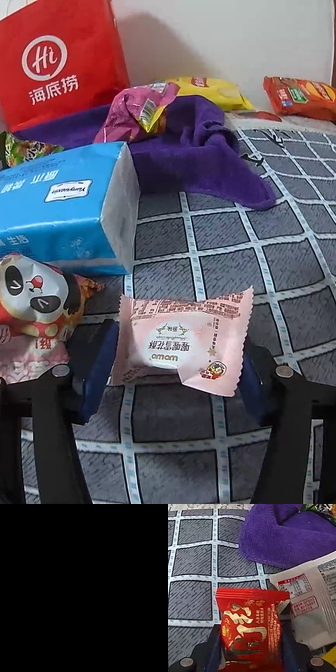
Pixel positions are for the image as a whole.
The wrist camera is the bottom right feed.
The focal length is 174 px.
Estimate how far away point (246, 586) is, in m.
0.149
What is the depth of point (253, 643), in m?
0.105
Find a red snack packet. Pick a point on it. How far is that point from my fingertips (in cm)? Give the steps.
Where the fingertips would meet: pixel (250, 630), depth: about 13.1 cm
Red snack packet: pixel (251, 634), depth: about 10.7 cm
Forward = object depth - fingertip depth = 10.7 - 13.1 = -2.4 cm
Right of the fingertips: about 0.0 cm
Down from the fingertips: about -0.3 cm
Distance = sqrt(forward^2 + right^2 + down^2) = sqrt((-2.4)^2 + 0.0^2 + (-0.3)^2) = 2.4 cm
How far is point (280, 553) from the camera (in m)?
0.148
